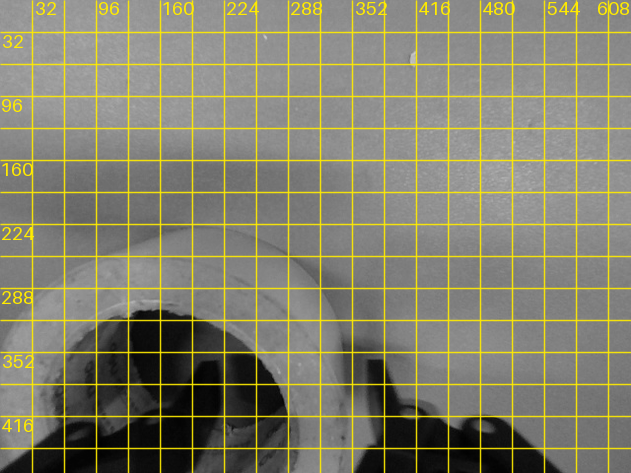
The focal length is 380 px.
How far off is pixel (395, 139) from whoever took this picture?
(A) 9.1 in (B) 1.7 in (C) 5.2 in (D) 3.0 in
(C)
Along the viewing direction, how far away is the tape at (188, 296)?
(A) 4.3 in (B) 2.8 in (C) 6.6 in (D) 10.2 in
(A)
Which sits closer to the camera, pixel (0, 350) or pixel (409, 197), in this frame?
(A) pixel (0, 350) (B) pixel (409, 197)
(B)
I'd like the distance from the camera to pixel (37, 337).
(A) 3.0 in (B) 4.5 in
(B)
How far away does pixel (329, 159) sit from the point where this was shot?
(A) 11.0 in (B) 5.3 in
(B)
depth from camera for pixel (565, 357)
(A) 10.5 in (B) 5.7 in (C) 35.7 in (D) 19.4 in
(B)
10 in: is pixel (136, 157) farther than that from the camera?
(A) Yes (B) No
(B)
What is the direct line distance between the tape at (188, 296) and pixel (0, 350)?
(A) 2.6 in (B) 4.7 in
(B)
